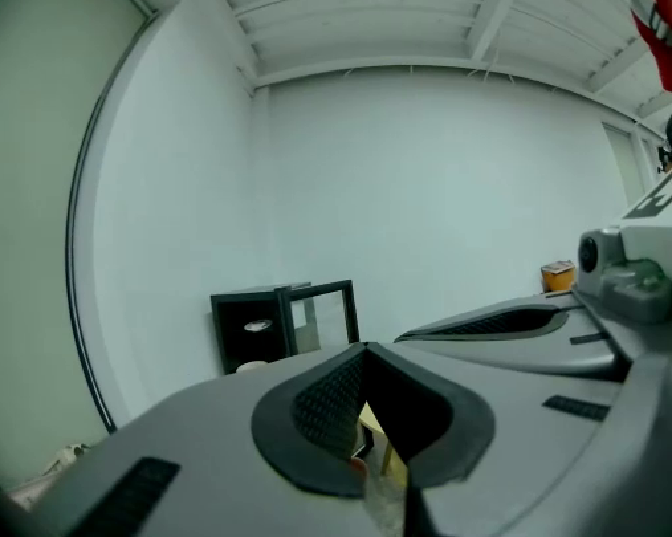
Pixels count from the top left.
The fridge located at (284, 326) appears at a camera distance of 748 millimetres.
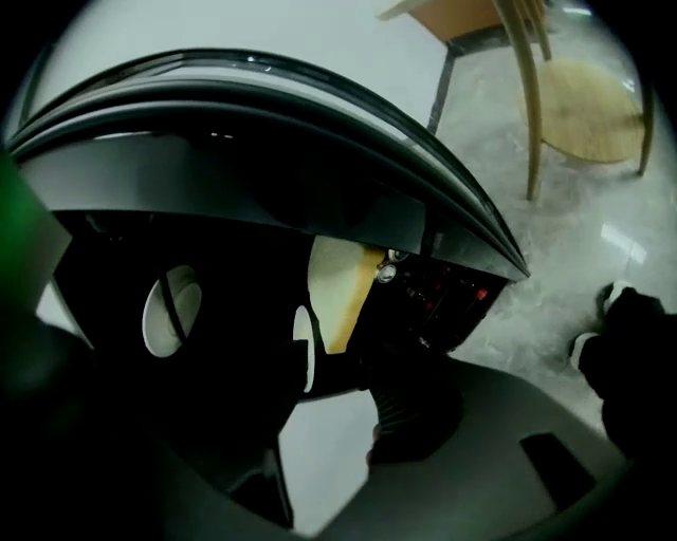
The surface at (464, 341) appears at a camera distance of 534 millimetres.
